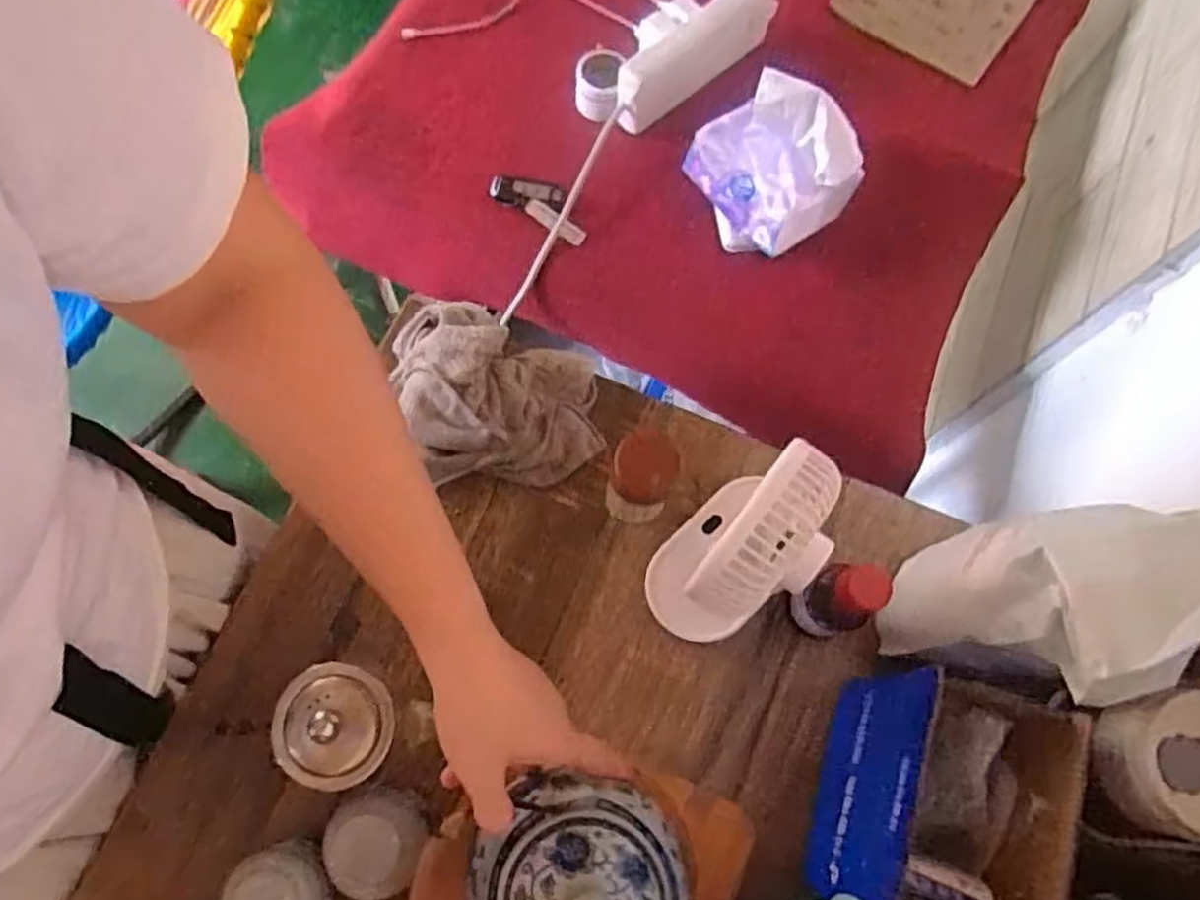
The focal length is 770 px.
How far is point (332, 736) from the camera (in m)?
0.464
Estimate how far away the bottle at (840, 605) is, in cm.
54.3
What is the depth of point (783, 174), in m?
0.704
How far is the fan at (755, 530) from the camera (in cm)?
52.0
